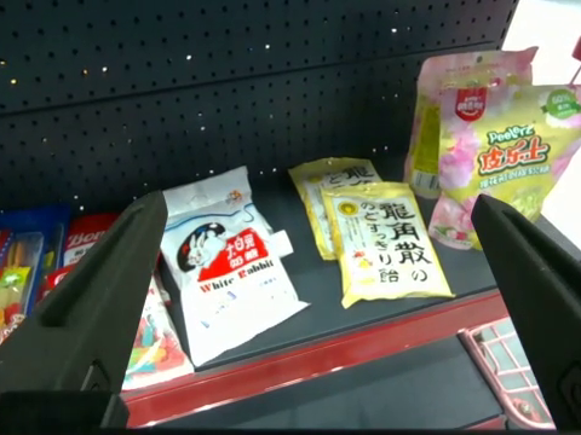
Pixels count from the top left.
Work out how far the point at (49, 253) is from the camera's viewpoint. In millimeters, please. Around 509mm
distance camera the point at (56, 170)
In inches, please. Around 21.0in
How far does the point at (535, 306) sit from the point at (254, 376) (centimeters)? Around 38.9cm
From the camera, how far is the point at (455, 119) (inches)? Around 17.7in
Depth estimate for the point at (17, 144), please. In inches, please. Around 19.6in
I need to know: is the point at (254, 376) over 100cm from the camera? Nope
